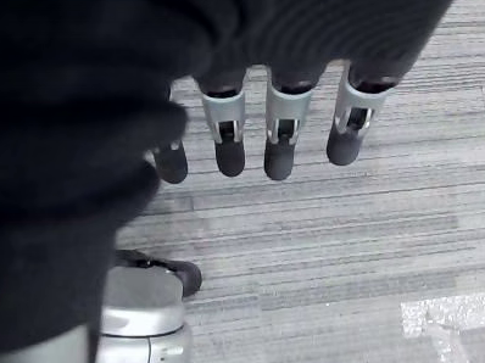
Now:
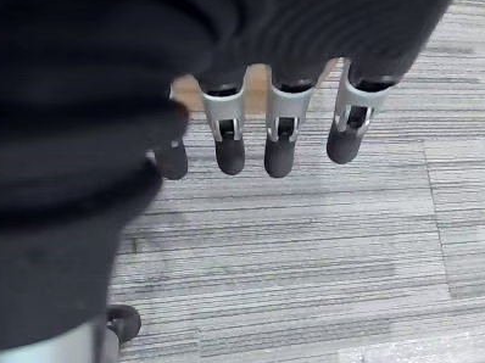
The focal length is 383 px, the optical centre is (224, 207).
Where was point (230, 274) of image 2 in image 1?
[286, 230]
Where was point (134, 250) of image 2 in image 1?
[191, 207]
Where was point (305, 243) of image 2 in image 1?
[360, 197]
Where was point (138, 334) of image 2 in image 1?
[200, 288]
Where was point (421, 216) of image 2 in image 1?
[483, 165]
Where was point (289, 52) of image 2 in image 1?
on the gripper
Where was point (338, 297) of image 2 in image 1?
[398, 251]
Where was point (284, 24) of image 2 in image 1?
on the gripper
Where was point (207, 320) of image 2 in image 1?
[266, 275]
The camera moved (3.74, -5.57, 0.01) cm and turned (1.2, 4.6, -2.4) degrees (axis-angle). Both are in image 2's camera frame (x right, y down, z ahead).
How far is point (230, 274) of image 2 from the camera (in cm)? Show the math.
In image 1: (286, 230)
Lens distortion: small
With the camera's turn undone = (286, 230) rotated by (-1.2, -4.6, 2.4) degrees = (254, 240)
Disparity in y = 240 − 274 = -34 px
Pixels from centre = 240 − 207 = 33 px
Depth = (focal length × move down − pixels from centre × move ahead) / disparity = (383 × (-5.57) − 33 × 0.01) / (-34) = (-2133.31 − 0.33) / (-34) = -2133.64 / (-34) = 62.8 cm
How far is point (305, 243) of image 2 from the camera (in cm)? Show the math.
In image 1: (360, 197)
Lens distortion: small
With the camera's turn undone = (360, 197) rotated by (-1.2, -4.6, 2.4) degrees = (326, 210)
Disparity in y = 210 − 243 = -33 px
Pixels from centre = 210 − 207 = 3 px
Depth = (focal length × move down − pixels from centre × move ahead) / disparity = (383 × (-5.57) − 3 × 0.01) / (-33) = (-2133.31 − 0.03) / (-33) = -2133.34 / (-33) = 64.6 cm
